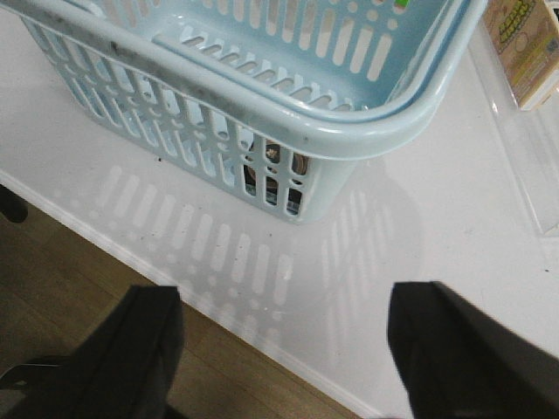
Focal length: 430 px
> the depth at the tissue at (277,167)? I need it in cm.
28.8 centimeters
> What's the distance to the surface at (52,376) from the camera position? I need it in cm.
7.6 centimeters
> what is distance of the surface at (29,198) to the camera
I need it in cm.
37.7 centimeters
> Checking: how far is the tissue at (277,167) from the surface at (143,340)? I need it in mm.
210 millimeters
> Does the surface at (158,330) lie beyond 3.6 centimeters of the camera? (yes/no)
yes
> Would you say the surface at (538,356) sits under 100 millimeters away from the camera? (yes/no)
yes
